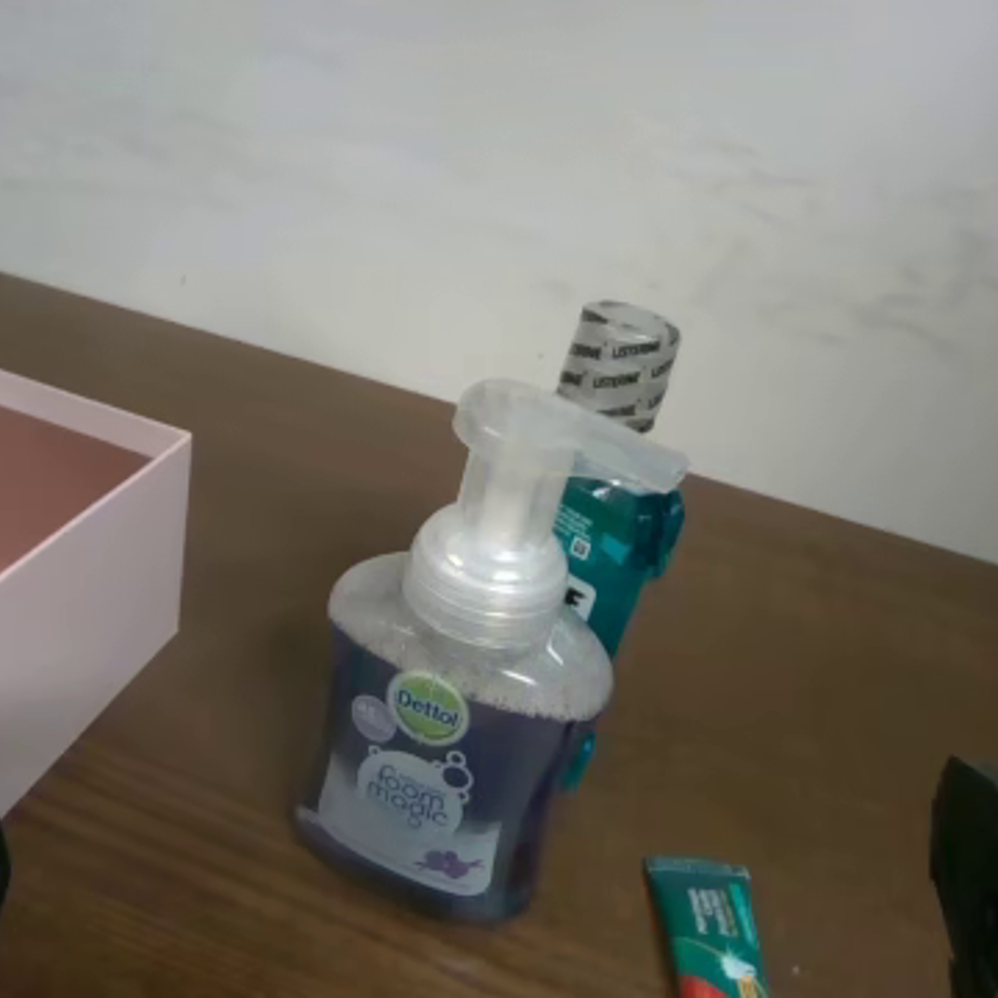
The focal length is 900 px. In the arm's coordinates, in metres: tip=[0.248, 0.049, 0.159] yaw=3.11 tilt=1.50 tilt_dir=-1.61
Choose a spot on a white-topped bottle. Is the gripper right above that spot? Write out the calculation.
White-topped bottle: pixel (475, 677)
Going straight down, the gripper lands: below the picture
Gap right in the picture ≈ 0.024 m
Gap up in the picture ≈ 0.115 m
Picture right, in the arm's axes = (cos(yaw), sin(yaw)) = (cos(3.11), sin(3.11)) = (-1.000, 0.032)
Picture up, in the arm's axes = (-sin(yaw), cos(yaw)) = (-0.032, -1.000)
Move = gap right × picture right + gap up × picture up = 0.024 × (-1.000, 0.032) + 0.115 × (-0.032, -1.000) = (-0.028, -0.114) m
Target = tip + move = (0.248, 0.049) + (-0.028, -0.114) = (0.220, -0.065) m
Distance to move = √((-0.028)² + (-0.114)²) = 0.117 m
Lined up (within 0.02 m)? 0.117 ≥ 0.02, so no
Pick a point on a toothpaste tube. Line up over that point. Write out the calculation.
Toothpaste tube: pixel (697, 888)
Going straight down, the gripper lands: below the picture
Gap right in the picture ≈ 0.121 m
Gap up in the picture ≈ 0.133 m
Picture right, in the arm's axes = (cos(yaw), sin(yaw)) = (cos(3.11), sin(3.11)) = (-1.000, 0.032)
Picture up, in the arm's axes = (-sin(yaw), cos(yaw)) = (-0.032, -1.000)
Move = gap right × picture right + gap up × picture up = 0.121 × (-1.000, 0.032) + 0.133 × (-0.032, -1.000) = (-0.125, -0.129) m
Target = tip + move = (0.248, 0.049) + (-0.125, -0.129) = (0.123, -0.080) m
Distance to move = √((-0.125)² + (-0.129)²) = 0.180 m
Lined up before moving (within 0.02 m)? 0.180 ≥ 0.02, so no
